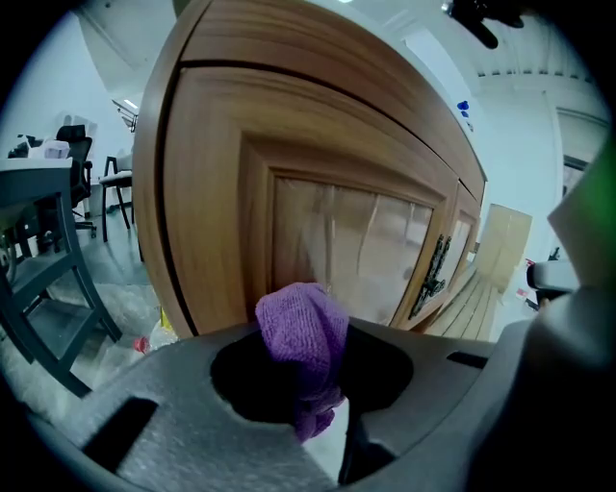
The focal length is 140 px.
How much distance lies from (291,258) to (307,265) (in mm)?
13

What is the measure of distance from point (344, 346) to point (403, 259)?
4.39 inches

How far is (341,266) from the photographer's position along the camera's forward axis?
10.6 centimetres

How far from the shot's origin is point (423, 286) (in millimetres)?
168

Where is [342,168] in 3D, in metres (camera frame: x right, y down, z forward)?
(0.019, -0.042, 0.075)

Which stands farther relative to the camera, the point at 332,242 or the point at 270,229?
the point at 332,242

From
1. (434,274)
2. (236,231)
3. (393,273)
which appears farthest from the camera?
(434,274)

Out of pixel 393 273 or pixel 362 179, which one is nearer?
pixel 362 179

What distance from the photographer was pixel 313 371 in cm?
6.2

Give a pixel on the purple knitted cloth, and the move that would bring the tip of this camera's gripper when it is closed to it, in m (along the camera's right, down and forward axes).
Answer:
[302, 331], offset (-0.011, -0.011, -0.045)

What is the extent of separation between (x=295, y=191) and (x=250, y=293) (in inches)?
2.45

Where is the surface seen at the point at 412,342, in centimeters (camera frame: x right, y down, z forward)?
(4.6, 4.4, 4.9)

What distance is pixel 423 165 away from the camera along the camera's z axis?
9.4cm

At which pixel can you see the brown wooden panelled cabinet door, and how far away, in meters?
(337, 231), 0.093 meters

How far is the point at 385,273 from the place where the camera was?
13.2 cm

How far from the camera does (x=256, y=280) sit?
0.078 m

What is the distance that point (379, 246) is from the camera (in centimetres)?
11.5

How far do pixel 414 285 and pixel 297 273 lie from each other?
16.7 cm

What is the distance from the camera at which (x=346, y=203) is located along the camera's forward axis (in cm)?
8.8
